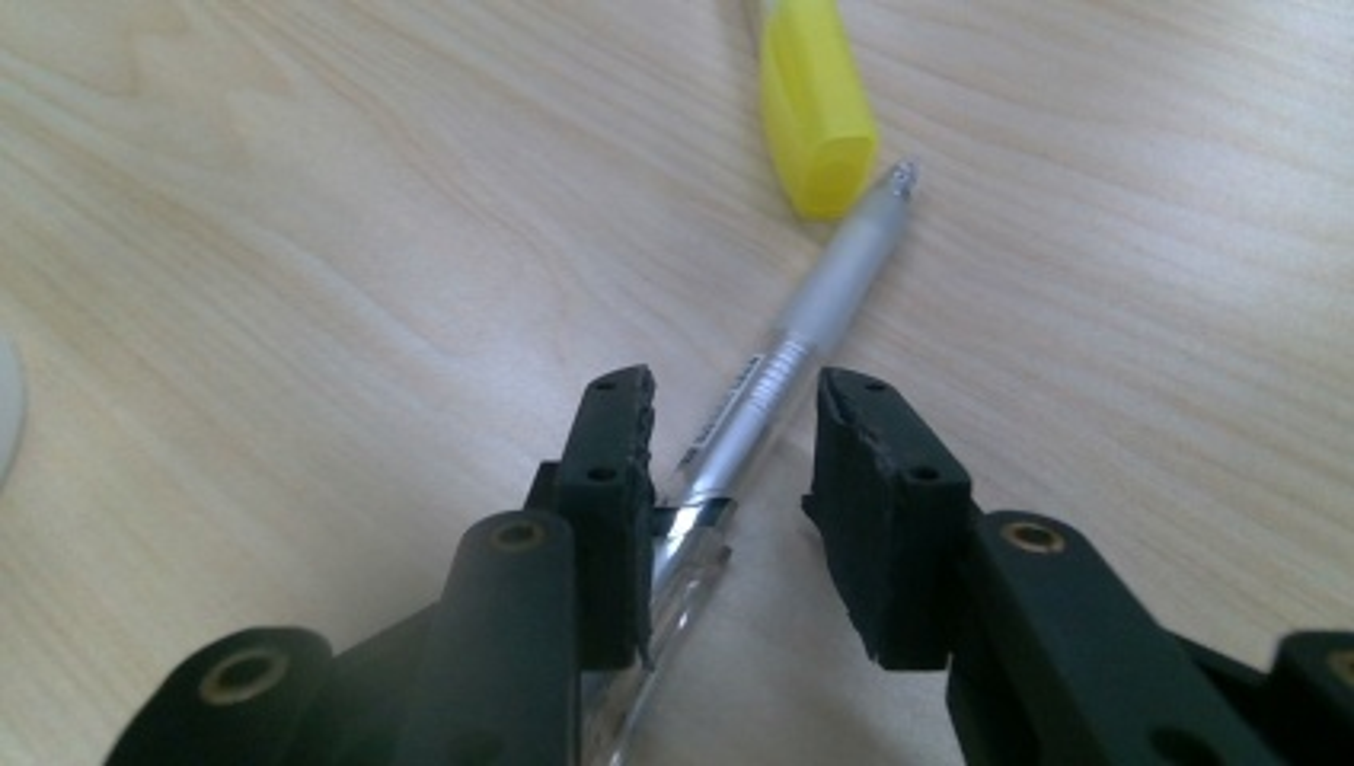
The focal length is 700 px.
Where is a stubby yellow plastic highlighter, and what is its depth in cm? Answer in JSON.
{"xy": [815, 103], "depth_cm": 12.8}
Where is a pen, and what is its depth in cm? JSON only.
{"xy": [704, 486], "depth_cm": 10.5}
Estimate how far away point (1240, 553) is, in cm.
11.3
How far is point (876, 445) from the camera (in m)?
0.077
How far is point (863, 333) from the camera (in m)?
0.132
